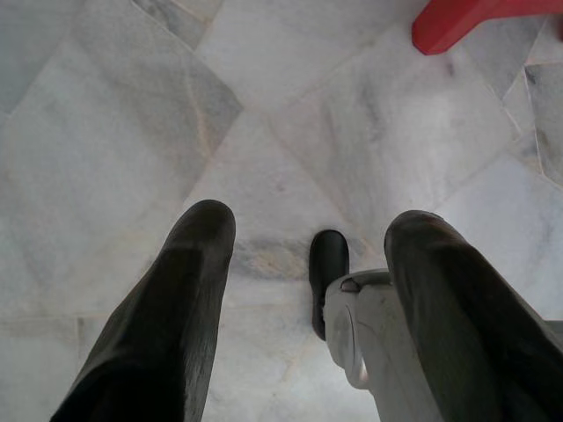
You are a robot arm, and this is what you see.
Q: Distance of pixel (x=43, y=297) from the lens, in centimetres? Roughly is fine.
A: ~63 cm.
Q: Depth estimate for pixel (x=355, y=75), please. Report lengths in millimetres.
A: ~654 mm.
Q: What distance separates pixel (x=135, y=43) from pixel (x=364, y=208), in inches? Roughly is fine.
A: ~20 in.
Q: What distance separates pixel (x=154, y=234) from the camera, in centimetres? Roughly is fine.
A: ~64 cm.
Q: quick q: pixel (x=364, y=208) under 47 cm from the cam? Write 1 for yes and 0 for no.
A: 0
